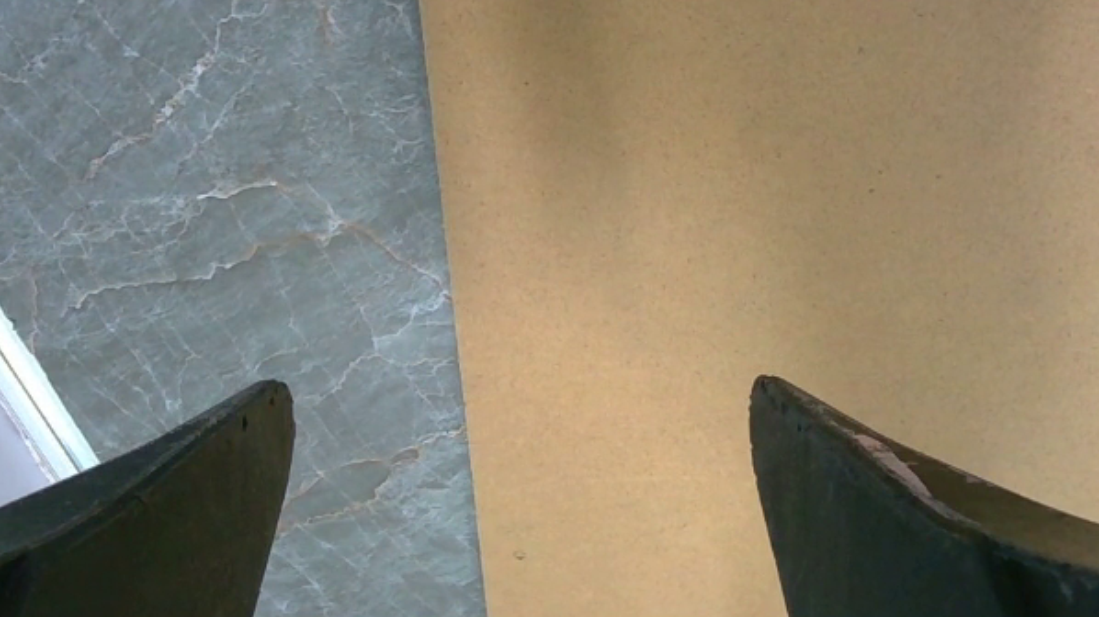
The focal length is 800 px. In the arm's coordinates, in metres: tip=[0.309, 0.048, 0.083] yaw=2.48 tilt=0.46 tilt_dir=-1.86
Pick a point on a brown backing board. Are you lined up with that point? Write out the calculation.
Brown backing board: pixel (862, 98)
Going straight down, the gripper lands at: (564, 250)
Error right in the picture: about 0.069 m
Error up in the picture: about 0.043 m
Picture right, in the arm's axes = (cos(yaw), sin(yaw)) = (cos(2.48), sin(2.48)) = (-0.789, 0.614)
Picture up, in the arm's axes = (-sin(yaw), cos(yaw)) = (-0.614, -0.789)
Move = error right * picture right + error up * picture up = 0.069 * (-0.789, 0.614) + 0.043 * (-0.614, -0.789) = (-0.081, 0.008) m
New position = tip + move = (0.309, 0.048) + (-0.081, 0.008) = (0.228, 0.056) m
Length of the move = sqrt((-0.081)^2 + 0.008^2) = 0.081 m
Lined up (within 0.02 m)? 0.081 >= 0.02, so no
